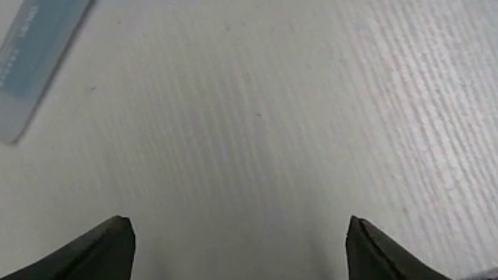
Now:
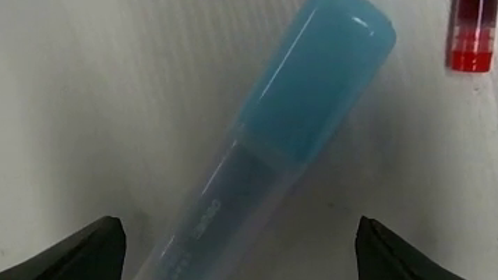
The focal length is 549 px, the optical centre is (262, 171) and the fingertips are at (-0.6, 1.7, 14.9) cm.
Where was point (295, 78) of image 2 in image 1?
out of view
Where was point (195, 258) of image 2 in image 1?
[22, 53]
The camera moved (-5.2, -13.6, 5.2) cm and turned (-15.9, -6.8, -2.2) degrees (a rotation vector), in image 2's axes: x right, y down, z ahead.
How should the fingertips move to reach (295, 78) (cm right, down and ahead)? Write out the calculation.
In image 1: out of view, so can't triangulate
Depth by eye ≈ 13.5 cm
Right of the camera = (x - centre x) × depth / focal length = (295 - 262) × 13.5 / 549 = 0.8 cm
Down from the camera = (y - centre y) × depth / focal length = (78 - 171) × 13.5 / 549 = -2.3 cm
Offset = (right, down, depth) - fingertips = (0.8, -2.3, 13.5) - (-0.6, 1.7, 14.9) = (1.4, -4.0, -1.4) cm
Would closing now pinch that exact spot? no
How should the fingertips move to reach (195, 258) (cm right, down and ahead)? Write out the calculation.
In image 1: (22, 53)
Lens distortion: small
With the camera's turn undone = (22, 53) rotated by (15.9, 6.8, 2.2) degrees = (84, -120)
Shift in y = -120 - 258 = -378 px
Pixels from centre = -120 - 171 = -291 px
Depth = (focal length × move down - pixels from centre × move ahead) / shift = (549 × (-13.6) - (-291) × 5.2) / (-378) = (-7466.4 - (-1513.2)) / (-378) = -5953.2 / (-378) = 15.7 cm
Right of the camera = (x - centre x) × depth / focal length = (195 - 262) × 15.7 / 549 = -1.9 cm
Down from the camera = (y - centre y) × depth / focal length = (258 - 171) × 15.7 / 549 = 2.5 cm
Offset = (right, down, depth) - fingertips = (-1.9, 2.5, 15.7) - (-0.6, 1.7, 14.9) = (-1.3, 0.8, 0.8) cm
Would closing now pinch that exact spot? maybe
